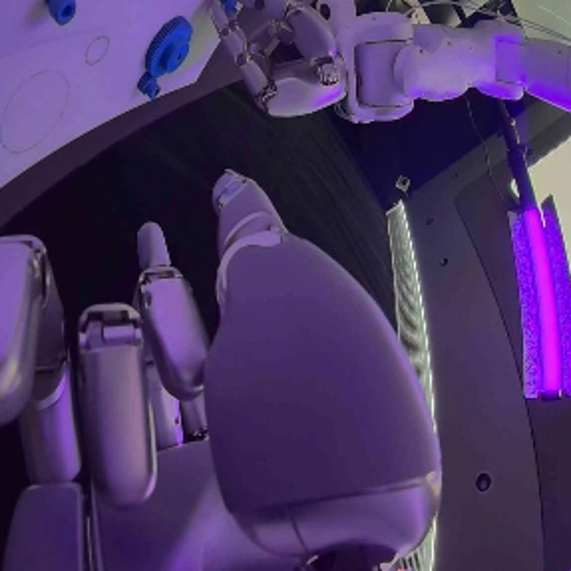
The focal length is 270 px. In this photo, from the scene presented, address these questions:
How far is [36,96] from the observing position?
11.5 centimetres

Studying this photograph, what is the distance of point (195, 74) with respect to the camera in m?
0.35

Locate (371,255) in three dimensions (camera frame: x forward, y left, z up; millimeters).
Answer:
(2418, -786, 213)

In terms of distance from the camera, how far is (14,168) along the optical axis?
0.14 m

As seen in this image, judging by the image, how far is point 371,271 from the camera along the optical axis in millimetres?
2305

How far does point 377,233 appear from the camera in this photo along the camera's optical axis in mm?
2843

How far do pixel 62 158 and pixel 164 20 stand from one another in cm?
16.7

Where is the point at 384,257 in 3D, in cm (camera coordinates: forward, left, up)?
(286.3, -109.1, 23.6)

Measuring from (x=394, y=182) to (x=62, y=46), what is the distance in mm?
3684

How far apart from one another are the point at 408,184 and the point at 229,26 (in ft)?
11.83

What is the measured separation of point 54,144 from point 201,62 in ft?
0.83

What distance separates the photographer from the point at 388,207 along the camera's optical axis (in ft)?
11.54

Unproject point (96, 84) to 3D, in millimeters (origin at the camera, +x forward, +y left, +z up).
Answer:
(172, 161, 148)

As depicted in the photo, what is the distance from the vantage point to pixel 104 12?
12.1cm

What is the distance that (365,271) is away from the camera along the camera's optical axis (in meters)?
2.14

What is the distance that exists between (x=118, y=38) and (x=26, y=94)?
0.09 meters

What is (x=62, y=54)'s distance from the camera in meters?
0.11
